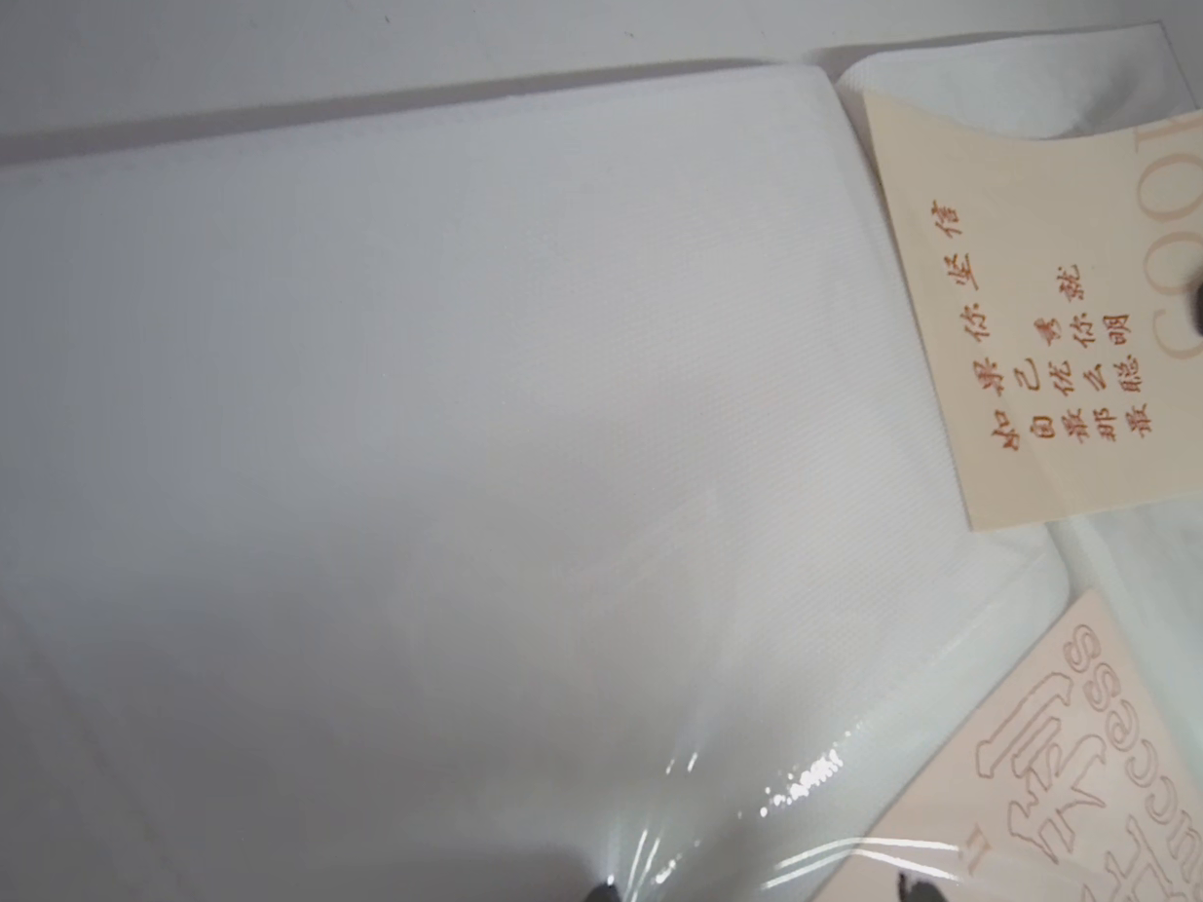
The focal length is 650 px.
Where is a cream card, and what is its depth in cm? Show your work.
Pixel: (1059, 241)
Opposite edges: (1102, 135), (1117, 505)
Size in the image = sqrt((1117 - 1102)**2 + (505 - 135)**2) = 370 px
Real size ~ 10.4 cm
Distance from the camera = focal length * real size / size in the image = 650 * 10.4 / 370 = 18.3 cm
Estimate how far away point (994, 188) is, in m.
0.19
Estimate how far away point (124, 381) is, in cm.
9.2
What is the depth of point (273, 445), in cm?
9.8
